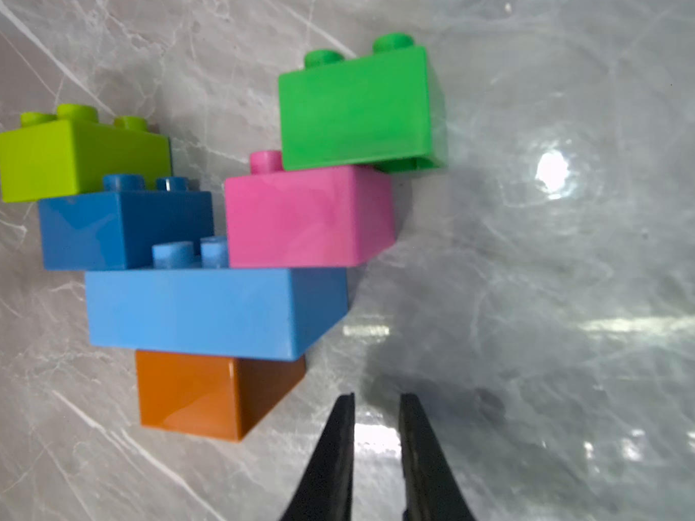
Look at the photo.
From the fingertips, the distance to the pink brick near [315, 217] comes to 6 cm.
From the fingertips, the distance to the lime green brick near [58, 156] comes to 11 cm.
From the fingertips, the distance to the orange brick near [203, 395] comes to 5 cm.
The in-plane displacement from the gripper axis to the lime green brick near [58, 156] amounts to 9 cm to the left and 6 cm up.
